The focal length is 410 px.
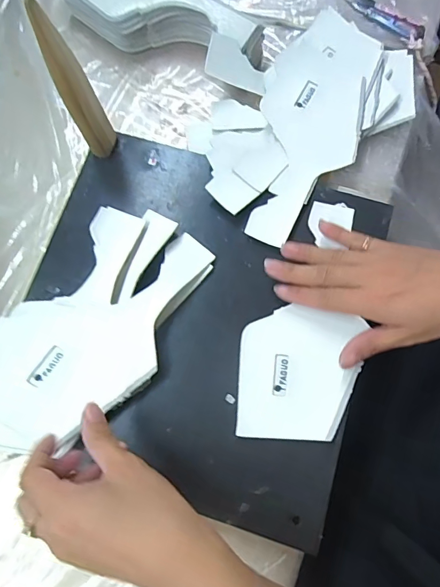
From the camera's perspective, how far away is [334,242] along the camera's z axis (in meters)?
0.359

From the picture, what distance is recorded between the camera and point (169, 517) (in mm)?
237

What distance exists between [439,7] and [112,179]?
0.421m

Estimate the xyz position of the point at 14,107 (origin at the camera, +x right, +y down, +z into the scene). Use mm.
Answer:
(-223, -201, 452)

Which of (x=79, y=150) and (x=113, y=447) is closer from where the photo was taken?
(x=113, y=447)

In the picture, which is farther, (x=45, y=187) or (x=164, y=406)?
(x=45, y=187)

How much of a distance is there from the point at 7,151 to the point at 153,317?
255 millimetres

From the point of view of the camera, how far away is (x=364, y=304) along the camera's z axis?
0.312 m

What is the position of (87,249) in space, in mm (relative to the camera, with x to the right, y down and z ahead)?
(-121, -40, 376)

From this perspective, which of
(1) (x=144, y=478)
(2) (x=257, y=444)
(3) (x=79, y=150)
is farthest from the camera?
(3) (x=79, y=150)

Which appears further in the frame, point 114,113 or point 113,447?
point 114,113

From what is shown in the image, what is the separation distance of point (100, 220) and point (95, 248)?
0.027 m

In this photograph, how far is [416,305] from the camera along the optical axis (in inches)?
11.68

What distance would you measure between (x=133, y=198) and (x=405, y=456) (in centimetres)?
35.2

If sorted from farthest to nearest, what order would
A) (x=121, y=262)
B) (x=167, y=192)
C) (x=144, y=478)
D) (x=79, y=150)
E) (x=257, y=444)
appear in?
(x=79, y=150) → (x=167, y=192) → (x=121, y=262) → (x=257, y=444) → (x=144, y=478)

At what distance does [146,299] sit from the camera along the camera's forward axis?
34.4 cm

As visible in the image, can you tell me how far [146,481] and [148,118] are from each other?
0.359 m

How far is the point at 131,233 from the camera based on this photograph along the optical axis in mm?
366

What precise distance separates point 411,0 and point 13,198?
1.603 feet

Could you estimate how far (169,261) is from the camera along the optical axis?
1.187 feet

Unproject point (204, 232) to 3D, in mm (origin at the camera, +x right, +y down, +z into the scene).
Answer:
(-14, -56, 379)

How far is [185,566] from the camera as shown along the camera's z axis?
22.3cm

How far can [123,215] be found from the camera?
1.219 feet
